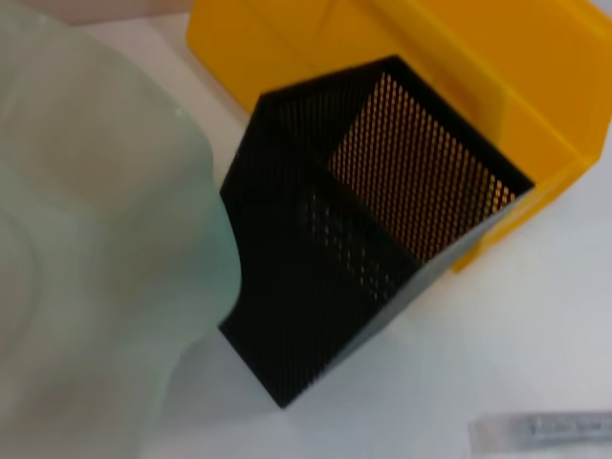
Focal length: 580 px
The distance from the camera to the pale green fruit plate seen at (87, 240) is 9.7 in.
The depth at pixel (34, 281) is 9.0 in.
The distance separating the pale green fruit plate seen at (87, 240) and pixel (37, 220) is roughly 0.9 in.
Between pixel (510, 76) and pixel (330, 302), the one that lies farther from the camera is pixel (510, 76).
From the viewpoint of this photo, pixel (518, 374) is 12.0 in away.
Seen from the camera, pixel (108, 419) lies at a depth of 6.7 in.
Pixel (37, 220) is at a depth of 9.6 in.
The camera is separated from pixel (130, 67) by 9.7 in.
